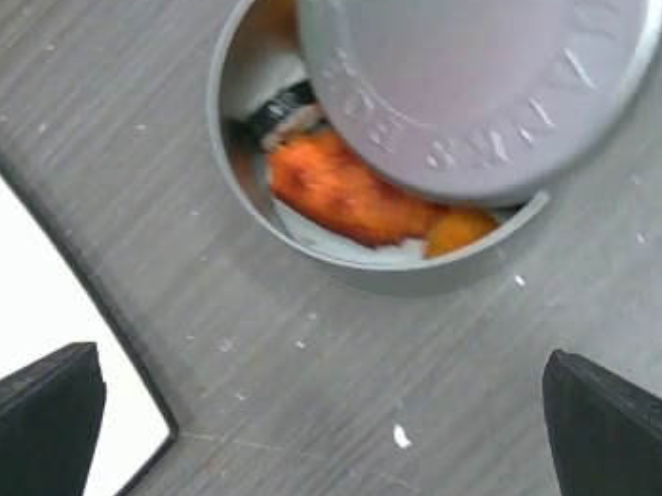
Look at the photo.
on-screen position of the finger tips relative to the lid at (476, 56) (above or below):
Below.
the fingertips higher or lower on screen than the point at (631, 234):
Lower.
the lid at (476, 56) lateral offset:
Right 0.045 meters.
